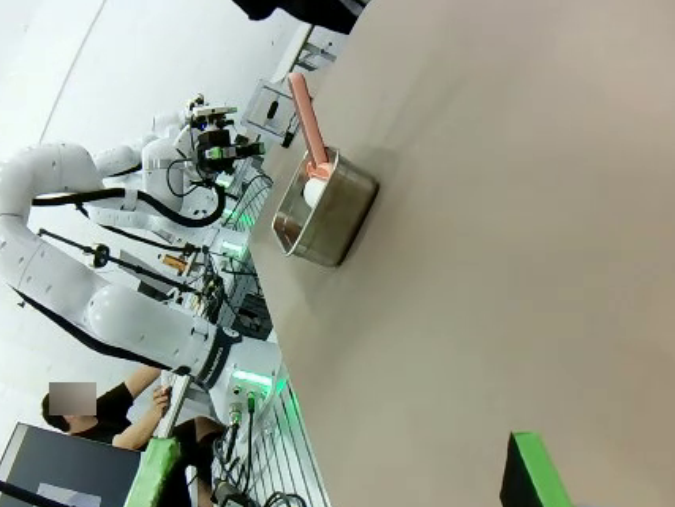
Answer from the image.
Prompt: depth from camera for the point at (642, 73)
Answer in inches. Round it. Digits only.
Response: 11

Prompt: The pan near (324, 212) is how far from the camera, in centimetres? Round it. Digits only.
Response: 59

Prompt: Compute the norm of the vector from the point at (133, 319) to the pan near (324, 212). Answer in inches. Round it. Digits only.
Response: 23

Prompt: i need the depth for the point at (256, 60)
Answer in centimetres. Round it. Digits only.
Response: 511

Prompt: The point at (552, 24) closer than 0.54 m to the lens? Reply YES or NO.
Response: YES

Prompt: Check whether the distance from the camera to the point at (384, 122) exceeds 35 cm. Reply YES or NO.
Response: YES

